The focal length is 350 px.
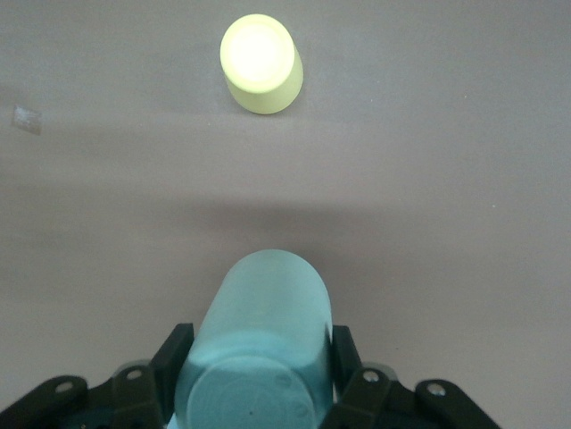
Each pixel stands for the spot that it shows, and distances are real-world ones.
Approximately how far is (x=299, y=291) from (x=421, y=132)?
26.1 centimetres

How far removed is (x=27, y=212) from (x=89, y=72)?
16.3 centimetres

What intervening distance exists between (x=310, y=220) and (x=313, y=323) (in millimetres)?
233

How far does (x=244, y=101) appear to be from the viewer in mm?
306

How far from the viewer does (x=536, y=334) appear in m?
0.393

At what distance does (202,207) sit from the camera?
365 millimetres

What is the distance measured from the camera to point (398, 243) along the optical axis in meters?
0.371

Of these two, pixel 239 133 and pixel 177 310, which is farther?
pixel 177 310

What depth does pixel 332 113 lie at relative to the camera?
34.4cm

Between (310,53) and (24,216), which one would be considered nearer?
(310,53)

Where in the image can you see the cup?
(259,348)

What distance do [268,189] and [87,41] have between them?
0.225 meters

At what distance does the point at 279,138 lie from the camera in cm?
35.0

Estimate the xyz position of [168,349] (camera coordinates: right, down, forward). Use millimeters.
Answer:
(-46, 51, 132)

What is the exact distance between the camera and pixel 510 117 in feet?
1.128

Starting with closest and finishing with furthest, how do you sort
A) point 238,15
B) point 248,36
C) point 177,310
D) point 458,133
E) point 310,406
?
point 310,406 < point 248,36 < point 238,15 < point 458,133 < point 177,310

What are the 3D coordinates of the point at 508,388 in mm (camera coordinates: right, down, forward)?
(263, 205, 408)

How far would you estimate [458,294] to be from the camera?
0.383 m
